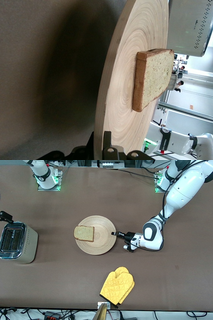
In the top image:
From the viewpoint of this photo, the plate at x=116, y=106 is 192 mm away.
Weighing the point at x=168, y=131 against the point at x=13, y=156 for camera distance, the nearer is the point at x=13, y=156.
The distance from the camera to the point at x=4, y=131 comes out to 107 mm.
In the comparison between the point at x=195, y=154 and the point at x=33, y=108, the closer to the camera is the point at x=33, y=108.
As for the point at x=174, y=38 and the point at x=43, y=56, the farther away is the point at x=174, y=38.
